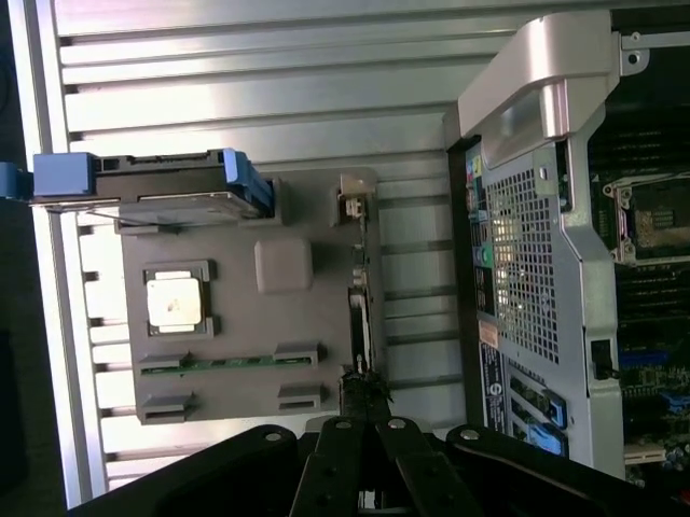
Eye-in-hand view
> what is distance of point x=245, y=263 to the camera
35.7 cm
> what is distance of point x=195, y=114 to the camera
36.1 cm
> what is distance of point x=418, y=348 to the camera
37.2 cm
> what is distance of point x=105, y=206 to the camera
21.6 cm
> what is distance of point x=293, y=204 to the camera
35.9 cm
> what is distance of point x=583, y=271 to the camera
20.3 cm
